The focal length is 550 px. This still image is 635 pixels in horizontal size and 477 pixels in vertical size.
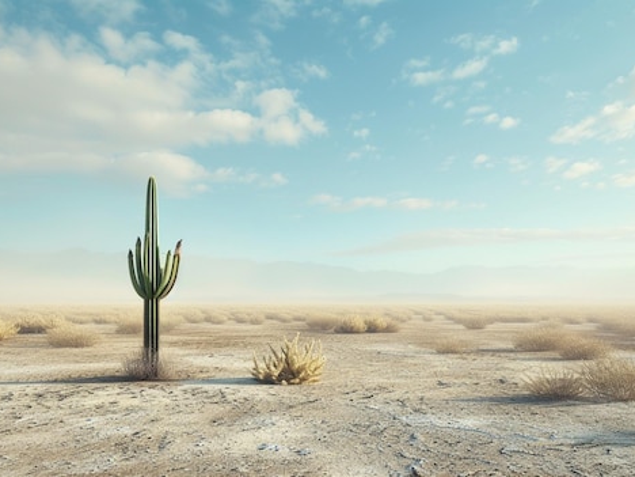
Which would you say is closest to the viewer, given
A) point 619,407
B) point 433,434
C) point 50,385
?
point 433,434

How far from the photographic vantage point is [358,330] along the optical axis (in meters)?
24.4

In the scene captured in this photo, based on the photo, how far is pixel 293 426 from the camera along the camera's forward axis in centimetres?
727

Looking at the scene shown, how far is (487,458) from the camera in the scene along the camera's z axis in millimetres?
5807

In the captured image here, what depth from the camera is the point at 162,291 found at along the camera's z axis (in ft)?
39.1

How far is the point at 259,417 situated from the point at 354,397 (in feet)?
6.71

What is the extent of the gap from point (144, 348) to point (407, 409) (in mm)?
5954

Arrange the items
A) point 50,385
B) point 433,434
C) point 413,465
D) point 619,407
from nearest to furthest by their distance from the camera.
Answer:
point 413,465
point 433,434
point 619,407
point 50,385

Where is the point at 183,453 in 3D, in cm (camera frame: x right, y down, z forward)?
(-147, 236, 612)

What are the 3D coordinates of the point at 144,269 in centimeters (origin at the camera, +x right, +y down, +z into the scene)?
(-367, 67, 1185)

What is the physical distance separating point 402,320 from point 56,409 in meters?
31.9

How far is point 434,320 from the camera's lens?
4032 cm

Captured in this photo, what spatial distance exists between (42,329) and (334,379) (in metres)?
18.9

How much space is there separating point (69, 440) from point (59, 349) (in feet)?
39.1

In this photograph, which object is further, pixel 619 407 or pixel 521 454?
pixel 619 407

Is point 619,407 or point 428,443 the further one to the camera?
point 619,407

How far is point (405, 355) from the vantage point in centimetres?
1581

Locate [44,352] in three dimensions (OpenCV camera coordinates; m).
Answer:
(-8.09, 3.38, 16.61)

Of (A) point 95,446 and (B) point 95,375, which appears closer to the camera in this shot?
(A) point 95,446

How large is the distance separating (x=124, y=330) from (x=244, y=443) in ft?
67.9

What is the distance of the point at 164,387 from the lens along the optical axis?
10.2 meters

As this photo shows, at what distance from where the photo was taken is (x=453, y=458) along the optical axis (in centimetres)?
581

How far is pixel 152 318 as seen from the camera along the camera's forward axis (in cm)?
1193
